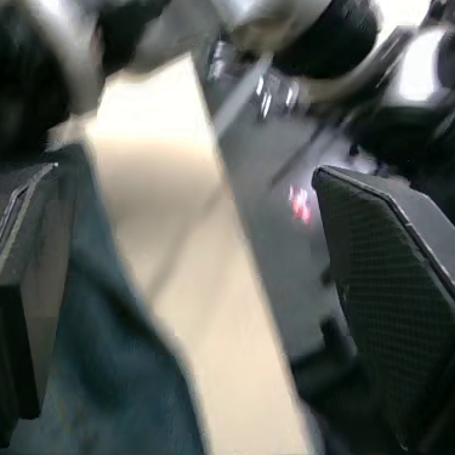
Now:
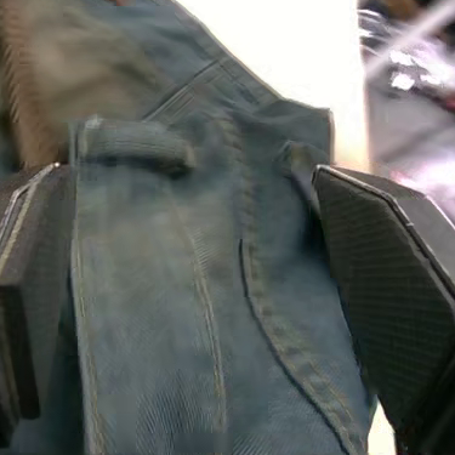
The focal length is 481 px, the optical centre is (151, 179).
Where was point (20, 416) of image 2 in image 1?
on the gripper
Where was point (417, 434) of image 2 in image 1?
on the gripper
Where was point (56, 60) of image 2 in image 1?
out of view
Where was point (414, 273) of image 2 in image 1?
on the gripper
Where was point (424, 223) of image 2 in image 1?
on the gripper
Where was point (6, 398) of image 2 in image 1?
on the gripper
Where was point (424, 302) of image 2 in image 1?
on the gripper
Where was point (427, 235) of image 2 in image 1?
on the gripper
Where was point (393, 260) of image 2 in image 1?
on the gripper
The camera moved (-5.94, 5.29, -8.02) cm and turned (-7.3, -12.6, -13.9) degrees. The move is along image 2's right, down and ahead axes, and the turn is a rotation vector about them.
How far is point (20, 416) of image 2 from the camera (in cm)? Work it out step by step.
In image 1: it moves with the camera, so can't triangulate
Depth by eye: about 7.0 cm
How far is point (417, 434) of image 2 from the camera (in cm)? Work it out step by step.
In image 1: it moves with the camera, so can't triangulate
Depth by eye: about 6.6 cm
